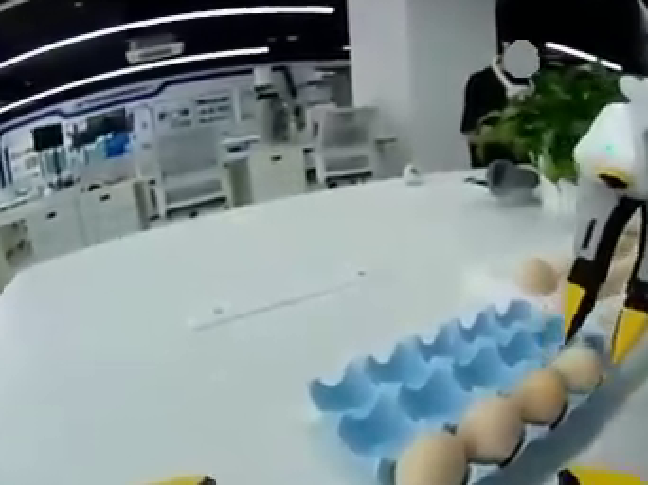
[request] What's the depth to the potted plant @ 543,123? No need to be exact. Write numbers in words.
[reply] six hundred sixty-seven millimetres
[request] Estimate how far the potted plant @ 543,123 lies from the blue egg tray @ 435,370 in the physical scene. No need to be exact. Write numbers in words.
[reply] six hundred nine millimetres
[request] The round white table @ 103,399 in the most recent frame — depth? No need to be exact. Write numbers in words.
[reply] three hundred forty-one millimetres
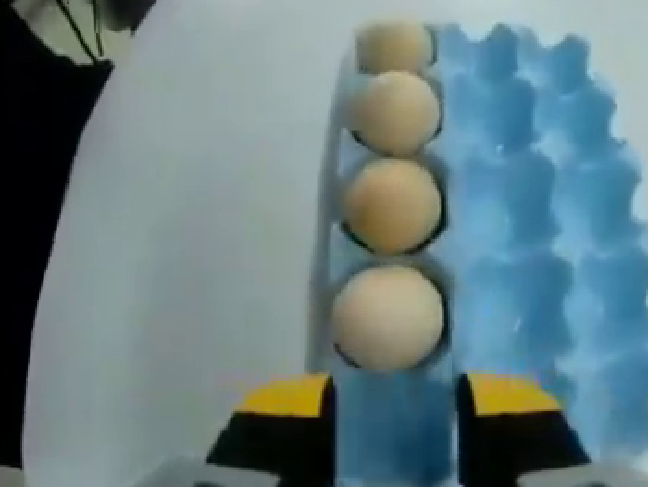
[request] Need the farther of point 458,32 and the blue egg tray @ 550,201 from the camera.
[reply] point 458,32
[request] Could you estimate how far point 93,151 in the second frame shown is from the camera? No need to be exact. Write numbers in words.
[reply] two hundred fifty-eight millimetres
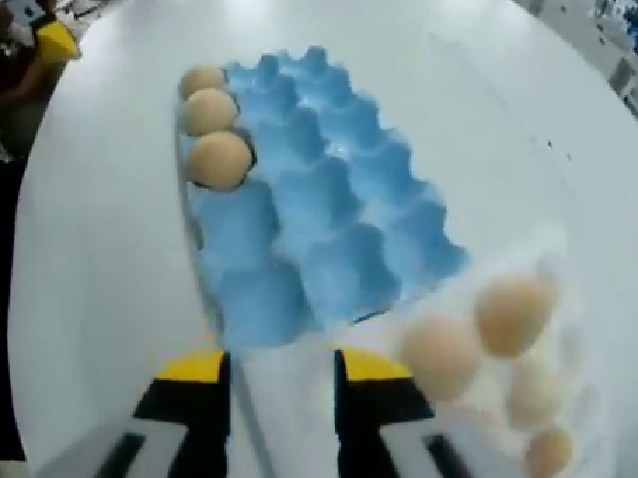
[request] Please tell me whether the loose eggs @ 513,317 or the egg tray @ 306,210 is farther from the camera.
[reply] the egg tray
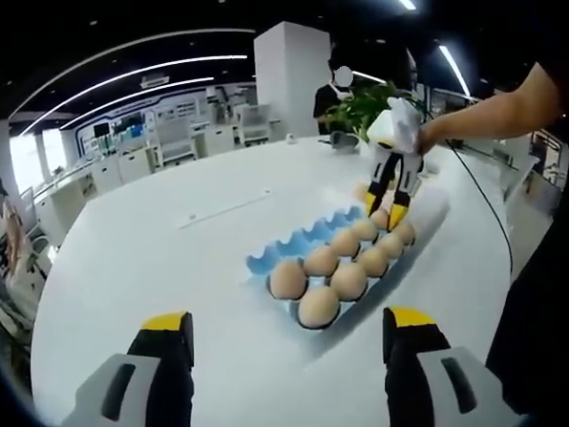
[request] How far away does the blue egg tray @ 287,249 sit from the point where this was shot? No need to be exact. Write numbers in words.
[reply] two hundred ninety-four millimetres
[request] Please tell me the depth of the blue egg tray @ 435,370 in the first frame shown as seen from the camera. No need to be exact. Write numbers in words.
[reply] two hundred seventy-eight millimetres
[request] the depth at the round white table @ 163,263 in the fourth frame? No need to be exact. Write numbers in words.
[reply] three hundred five millimetres
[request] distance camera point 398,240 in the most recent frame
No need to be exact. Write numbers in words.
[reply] two hundred fifty-one millimetres
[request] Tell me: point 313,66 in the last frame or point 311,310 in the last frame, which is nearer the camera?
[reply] point 311,310 in the last frame
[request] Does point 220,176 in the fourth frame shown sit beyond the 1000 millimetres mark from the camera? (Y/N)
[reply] N
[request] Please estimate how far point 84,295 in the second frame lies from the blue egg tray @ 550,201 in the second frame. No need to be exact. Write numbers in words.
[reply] two hundred sixty-eight millimetres
